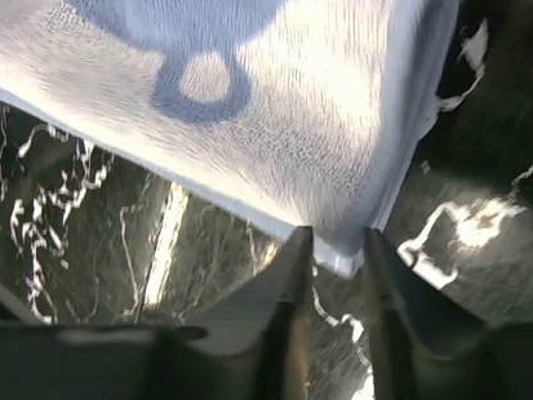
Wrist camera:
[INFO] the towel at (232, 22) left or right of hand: left
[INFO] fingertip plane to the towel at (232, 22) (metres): 0.069
